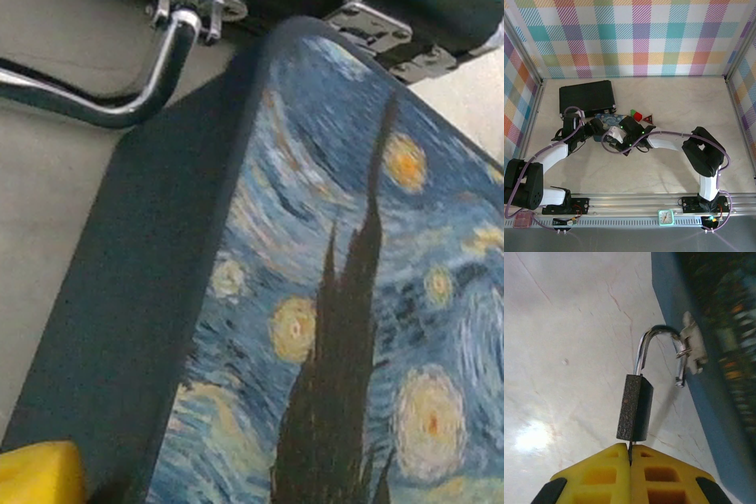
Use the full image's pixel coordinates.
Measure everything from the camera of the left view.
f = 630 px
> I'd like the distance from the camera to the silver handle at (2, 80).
Roughly 15.3 centimeters.
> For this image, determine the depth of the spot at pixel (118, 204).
Roughly 15.1 centimeters.
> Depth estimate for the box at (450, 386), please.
Roughly 12.9 centimeters.
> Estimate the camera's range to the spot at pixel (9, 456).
Roughly 8.9 centimeters.
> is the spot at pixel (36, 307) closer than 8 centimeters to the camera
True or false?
False.
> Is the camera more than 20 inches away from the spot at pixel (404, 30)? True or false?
False.
